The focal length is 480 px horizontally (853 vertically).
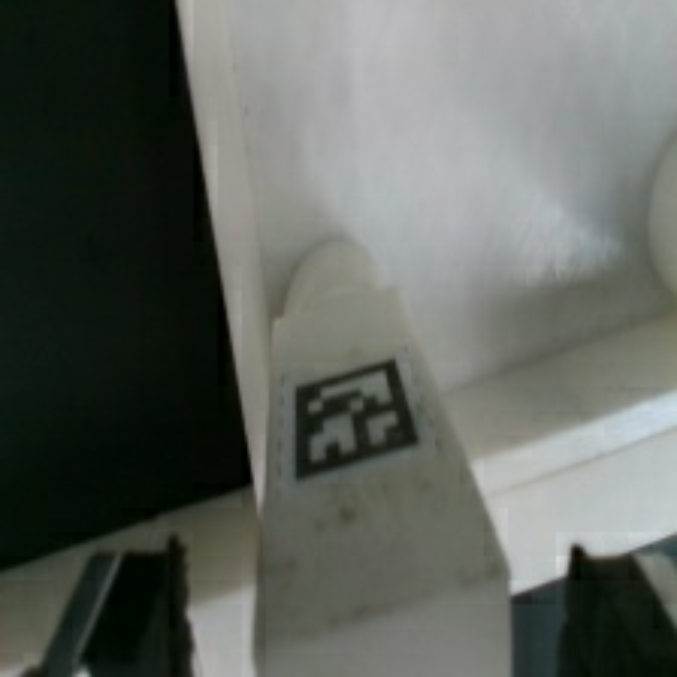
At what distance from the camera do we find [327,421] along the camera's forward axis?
0.275ft

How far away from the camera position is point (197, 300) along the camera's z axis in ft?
0.467

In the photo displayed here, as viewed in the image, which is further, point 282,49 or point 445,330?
point 445,330

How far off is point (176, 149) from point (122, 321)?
0.034 m

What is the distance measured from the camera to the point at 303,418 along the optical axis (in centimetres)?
8.6

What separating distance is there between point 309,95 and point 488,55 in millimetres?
50

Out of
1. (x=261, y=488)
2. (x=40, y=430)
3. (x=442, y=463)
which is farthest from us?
(x=40, y=430)

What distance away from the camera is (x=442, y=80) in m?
0.133

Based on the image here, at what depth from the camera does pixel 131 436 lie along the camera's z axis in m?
0.149

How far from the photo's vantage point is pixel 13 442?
0.480 ft

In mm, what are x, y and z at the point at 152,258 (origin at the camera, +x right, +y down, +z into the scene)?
(-55, -12, 138)

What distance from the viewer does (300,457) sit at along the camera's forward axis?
7.9cm

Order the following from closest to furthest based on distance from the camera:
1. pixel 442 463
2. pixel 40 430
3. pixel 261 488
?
pixel 442 463, pixel 261 488, pixel 40 430

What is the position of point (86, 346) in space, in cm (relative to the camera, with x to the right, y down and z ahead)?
(-7.6, 0.2, 14.2)

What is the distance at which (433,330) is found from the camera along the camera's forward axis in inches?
5.85

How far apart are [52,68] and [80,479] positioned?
70mm

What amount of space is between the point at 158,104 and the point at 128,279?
0.030 metres

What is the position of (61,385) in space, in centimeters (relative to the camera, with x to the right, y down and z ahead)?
(-8.4, 0.9, 14.4)

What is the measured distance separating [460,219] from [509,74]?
0.085 ft

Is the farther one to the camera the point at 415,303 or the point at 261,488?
the point at 415,303

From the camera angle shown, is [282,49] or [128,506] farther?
[128,506]

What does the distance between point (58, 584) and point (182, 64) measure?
9.8 cm

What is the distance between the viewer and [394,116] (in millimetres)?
134
